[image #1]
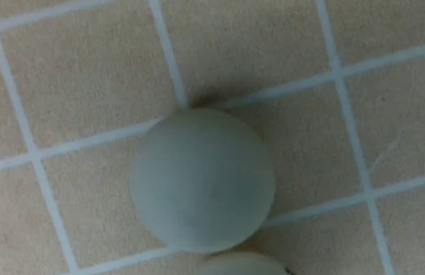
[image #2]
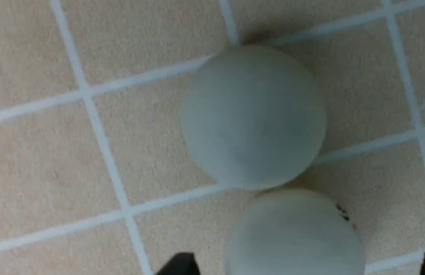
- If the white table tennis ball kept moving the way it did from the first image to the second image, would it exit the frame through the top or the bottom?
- the top
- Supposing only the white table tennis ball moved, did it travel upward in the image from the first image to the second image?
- yes
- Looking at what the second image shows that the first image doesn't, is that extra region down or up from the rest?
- down
